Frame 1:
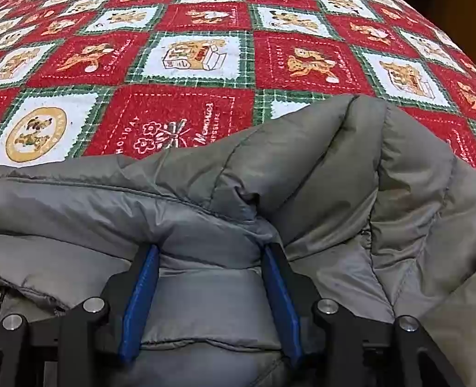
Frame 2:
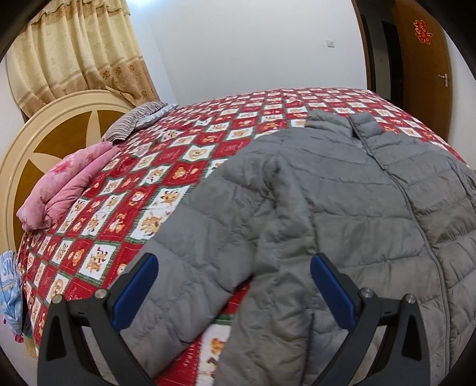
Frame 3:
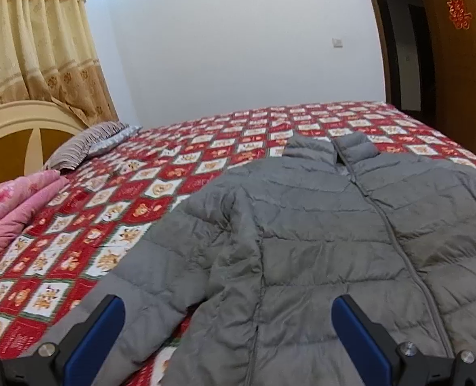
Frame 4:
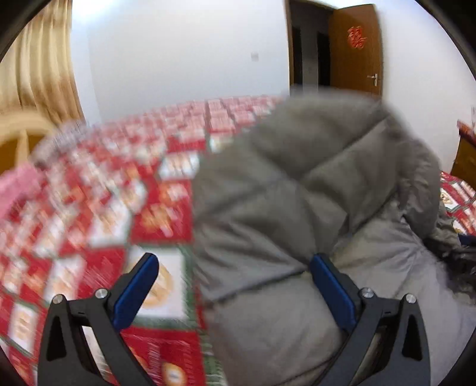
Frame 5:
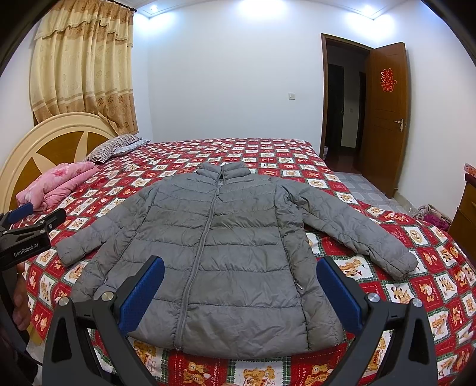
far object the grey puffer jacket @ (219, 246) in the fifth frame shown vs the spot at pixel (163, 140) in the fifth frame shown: The spot at pixel (163, 140) in the fifth frame shown.
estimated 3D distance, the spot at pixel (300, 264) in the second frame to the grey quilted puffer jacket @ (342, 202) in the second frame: 0.086 m.
